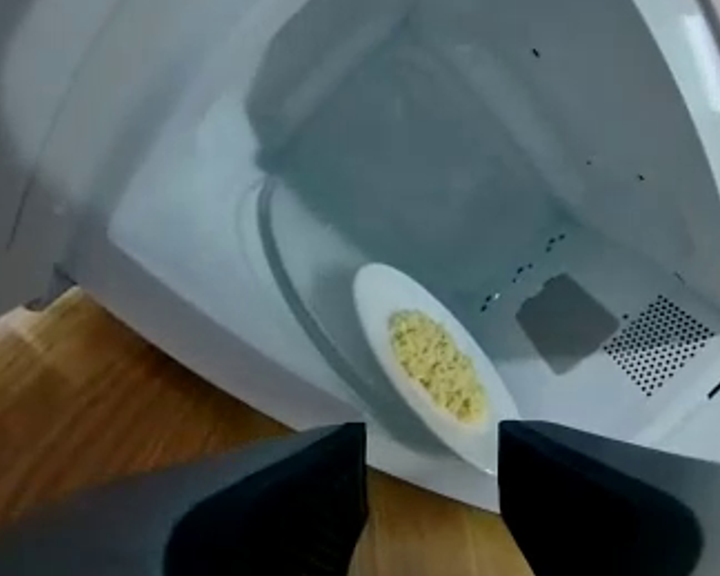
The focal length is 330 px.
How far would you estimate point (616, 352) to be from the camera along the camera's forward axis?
20.6cm

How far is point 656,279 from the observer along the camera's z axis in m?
0.203

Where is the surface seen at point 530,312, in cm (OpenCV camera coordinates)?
(16.8, 2.7, 30.8)

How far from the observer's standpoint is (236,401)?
15.6 centimetres

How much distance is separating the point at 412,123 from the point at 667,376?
0.312m

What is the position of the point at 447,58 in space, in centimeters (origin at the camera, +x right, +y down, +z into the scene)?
(7.4, -21.2, 26.2)

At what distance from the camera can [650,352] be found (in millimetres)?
182

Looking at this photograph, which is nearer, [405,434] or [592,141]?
[405,434]

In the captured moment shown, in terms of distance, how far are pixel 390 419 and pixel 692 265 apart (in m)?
0.212

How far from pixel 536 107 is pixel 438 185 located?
0.132 metres

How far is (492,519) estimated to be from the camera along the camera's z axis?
212 millimetres

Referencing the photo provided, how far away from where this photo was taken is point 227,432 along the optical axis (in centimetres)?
14.2

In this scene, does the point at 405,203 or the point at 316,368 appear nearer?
the point at 316,368

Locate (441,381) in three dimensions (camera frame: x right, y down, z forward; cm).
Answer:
(4.2, 5.0, 17.2)

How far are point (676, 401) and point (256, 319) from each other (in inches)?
9.74

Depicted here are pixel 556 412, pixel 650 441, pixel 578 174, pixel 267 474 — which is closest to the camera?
pixel 267 474

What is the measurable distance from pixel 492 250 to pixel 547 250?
0.212 feet

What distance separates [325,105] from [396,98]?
0.229 ft

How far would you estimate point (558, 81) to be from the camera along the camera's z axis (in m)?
0.164

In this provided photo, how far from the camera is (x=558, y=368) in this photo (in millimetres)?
244

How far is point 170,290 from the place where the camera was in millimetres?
114

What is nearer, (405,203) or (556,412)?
(556,412)

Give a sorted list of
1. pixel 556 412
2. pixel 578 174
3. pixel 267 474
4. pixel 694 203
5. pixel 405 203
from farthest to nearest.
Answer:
pixel 405 203
pixel 578 174
pixel 556 412
pixel 694 203
pixel 267 474
